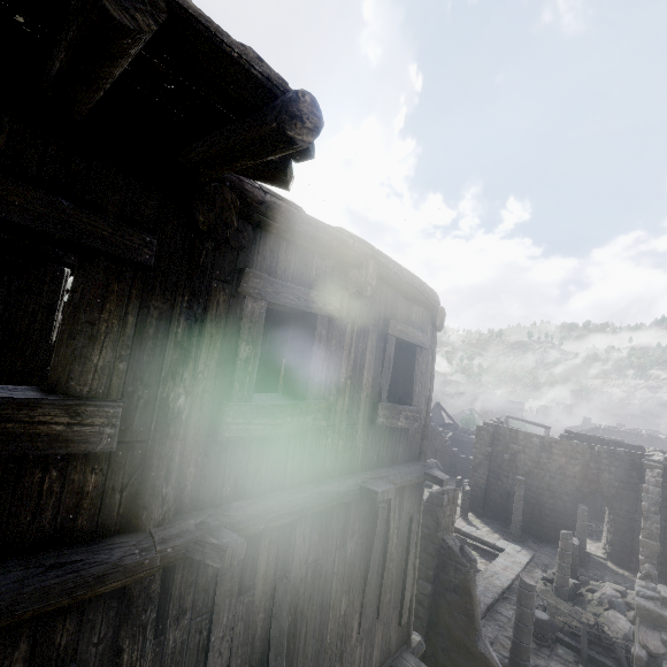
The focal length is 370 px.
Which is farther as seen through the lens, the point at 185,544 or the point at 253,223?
the point at 253,223

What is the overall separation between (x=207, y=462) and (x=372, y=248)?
121 inches

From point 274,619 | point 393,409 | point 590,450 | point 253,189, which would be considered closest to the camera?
point 253,189

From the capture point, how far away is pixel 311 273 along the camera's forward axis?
388 cm

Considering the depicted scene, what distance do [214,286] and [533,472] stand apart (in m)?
30.4

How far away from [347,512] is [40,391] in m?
3.44

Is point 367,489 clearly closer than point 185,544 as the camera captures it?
No

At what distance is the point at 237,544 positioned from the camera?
273 centimetres

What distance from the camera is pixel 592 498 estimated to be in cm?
3226

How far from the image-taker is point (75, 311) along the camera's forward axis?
2340mm

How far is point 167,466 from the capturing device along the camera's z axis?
266 centimetres

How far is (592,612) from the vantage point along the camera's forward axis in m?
17.1

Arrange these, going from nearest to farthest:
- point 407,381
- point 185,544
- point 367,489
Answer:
1. point 185,544
2. point 367,489
3. point 407,381

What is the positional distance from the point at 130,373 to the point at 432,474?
15.9ft

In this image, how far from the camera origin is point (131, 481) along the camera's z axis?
2.53 metres

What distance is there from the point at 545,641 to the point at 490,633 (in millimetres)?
1985

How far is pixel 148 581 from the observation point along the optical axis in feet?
8.40

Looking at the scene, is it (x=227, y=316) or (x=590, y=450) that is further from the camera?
(x=590, y=450)

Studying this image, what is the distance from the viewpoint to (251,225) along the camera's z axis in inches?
129

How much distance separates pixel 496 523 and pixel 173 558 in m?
30.2

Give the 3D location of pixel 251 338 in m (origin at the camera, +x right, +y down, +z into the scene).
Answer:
(-0.73, 0.04, 3.22)

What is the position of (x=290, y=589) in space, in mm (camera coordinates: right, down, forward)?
(-428, 2512, 3654)

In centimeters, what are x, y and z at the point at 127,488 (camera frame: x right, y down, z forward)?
(-141, 106, 251)
